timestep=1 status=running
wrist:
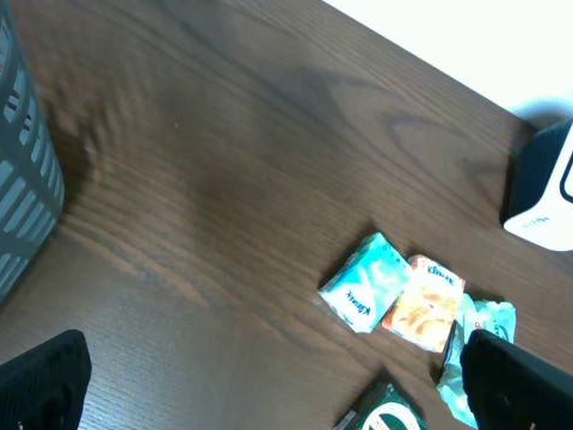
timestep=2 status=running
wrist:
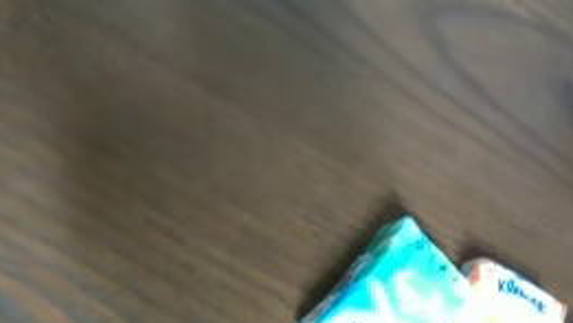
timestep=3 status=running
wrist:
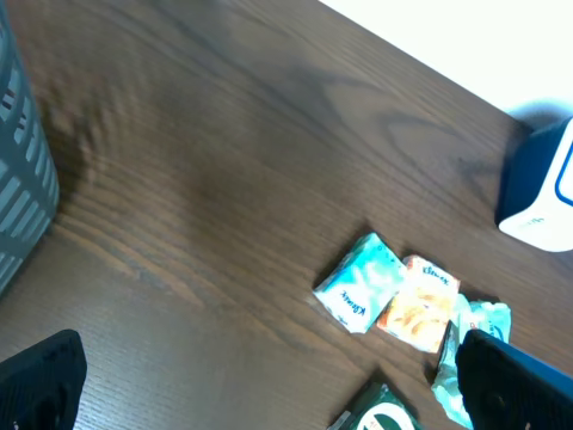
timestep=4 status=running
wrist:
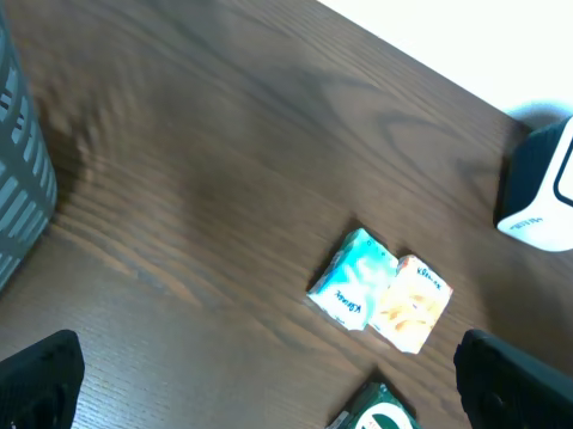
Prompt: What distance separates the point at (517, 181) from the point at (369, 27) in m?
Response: approx. 0.237 m

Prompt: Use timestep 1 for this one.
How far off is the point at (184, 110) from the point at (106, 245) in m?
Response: approx. 0.141 m

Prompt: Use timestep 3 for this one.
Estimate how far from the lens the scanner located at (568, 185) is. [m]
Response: approx. 0.387 m

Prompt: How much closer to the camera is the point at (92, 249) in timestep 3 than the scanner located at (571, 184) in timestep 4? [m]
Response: 0.084 m

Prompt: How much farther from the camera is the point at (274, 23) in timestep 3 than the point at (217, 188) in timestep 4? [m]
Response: 0.059 m

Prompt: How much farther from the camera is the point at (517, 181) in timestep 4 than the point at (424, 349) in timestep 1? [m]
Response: 0.089 m

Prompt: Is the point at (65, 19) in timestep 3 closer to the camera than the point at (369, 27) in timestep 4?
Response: yes

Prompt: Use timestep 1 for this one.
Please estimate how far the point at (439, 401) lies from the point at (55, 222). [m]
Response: approx. 0.372 m

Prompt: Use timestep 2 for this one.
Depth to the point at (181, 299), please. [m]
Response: approx. 0.335 m

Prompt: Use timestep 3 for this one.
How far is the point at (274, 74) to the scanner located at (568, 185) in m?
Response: approx. 0.308 m

